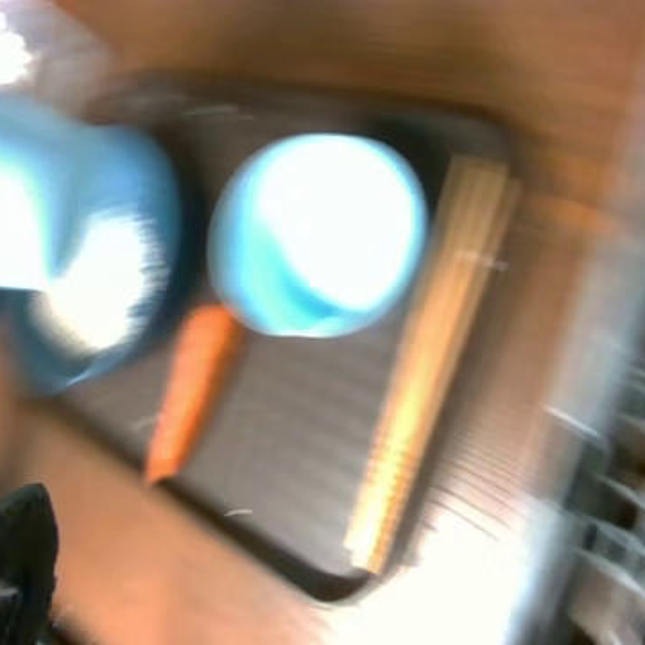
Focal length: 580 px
- To set a cup down as far from the carrot as possible, which side of the image should it go on, left or right?
- Right
- Would panning the wrist camera slightly left bring the carrot nearer the image centre?
- Yes
